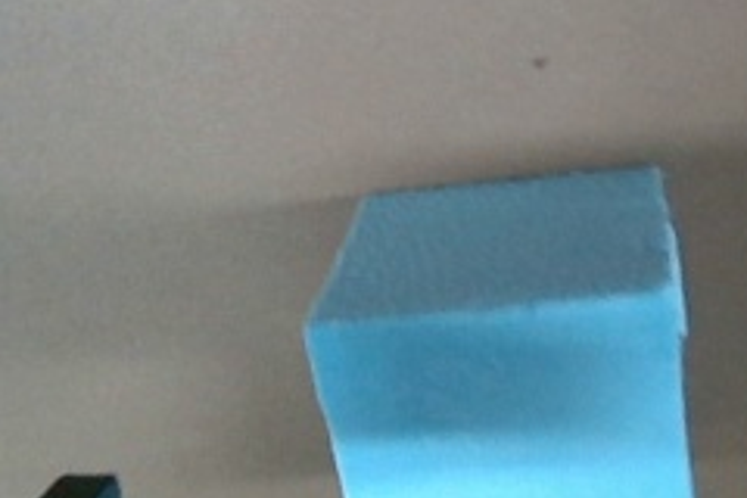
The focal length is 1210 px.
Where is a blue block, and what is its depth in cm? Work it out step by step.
Position in the image: (508, 415)
Edges: (328, 426), (681, 396)
Span in pixels = √((681 − 328)² + (426 − 396)²) = 354 px
Physical span ≈ 5.5 cm
Distance from the camera = focal length × physical span ÷ span in pixels = 1210 × 5.5 ÷ 354 = 18.8 cm
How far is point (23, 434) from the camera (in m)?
0.252
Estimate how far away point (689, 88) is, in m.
0.227
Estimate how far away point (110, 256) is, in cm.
24.0
